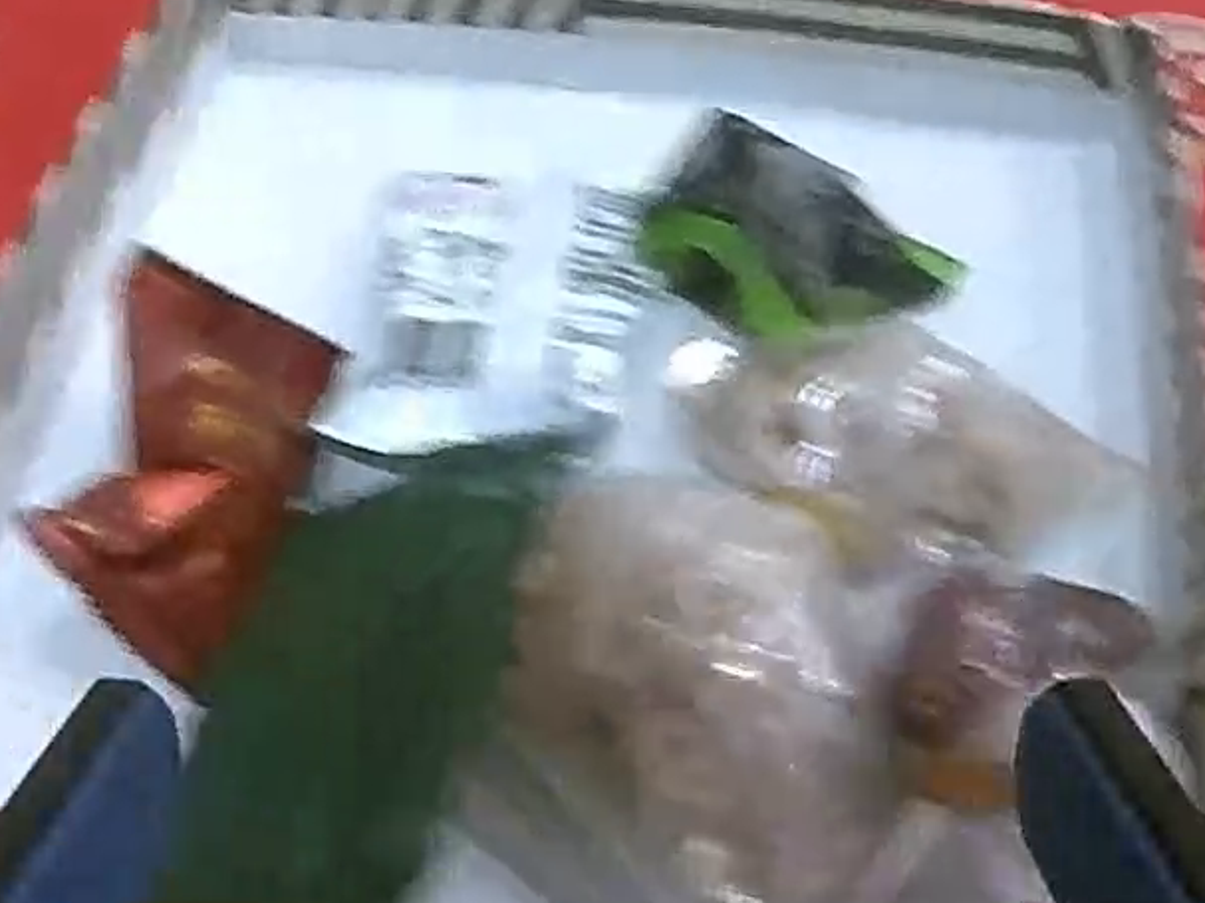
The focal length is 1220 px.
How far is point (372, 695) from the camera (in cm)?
16.6
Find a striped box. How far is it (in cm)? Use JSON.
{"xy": [1180, 268], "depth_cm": 20.8}
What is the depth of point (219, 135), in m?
0.28
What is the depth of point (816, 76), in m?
0.26
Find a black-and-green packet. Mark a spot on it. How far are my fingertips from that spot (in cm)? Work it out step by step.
Where the fingertips would meet: at (590, 680), depth ≈ 13.1 cm
Black-and-green packet: at (783, 239), depth ≈ 21.0 cm
Ahead = object depth - fingertip depth = 21.0 - 13.1 = 7.9 cm
Right of the fingertips ≈ 3.3 cm
Down from the fingertips ≈ -5.6 cm
Distance = sqrt(ahead^2 + right^2 + down^2) = sqrt(7.9^2 + 3.3^2 + (-5.6)^2) = 10.2 cm
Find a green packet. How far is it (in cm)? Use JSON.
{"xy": [376, 685], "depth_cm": 16.7}
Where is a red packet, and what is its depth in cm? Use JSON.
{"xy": [197, 467], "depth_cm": 19.3}
